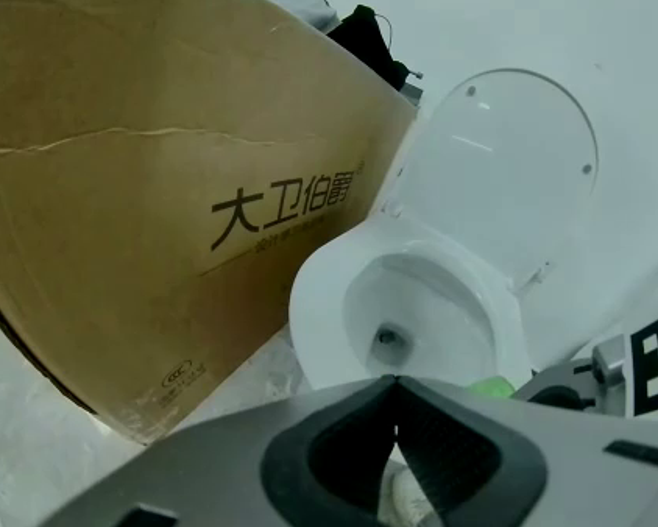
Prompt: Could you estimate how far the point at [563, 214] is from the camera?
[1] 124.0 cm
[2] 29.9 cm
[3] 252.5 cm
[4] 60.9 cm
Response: 2

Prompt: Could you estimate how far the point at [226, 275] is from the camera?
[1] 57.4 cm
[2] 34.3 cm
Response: 2

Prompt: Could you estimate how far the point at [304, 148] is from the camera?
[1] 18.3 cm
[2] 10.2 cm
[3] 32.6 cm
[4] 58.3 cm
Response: 3

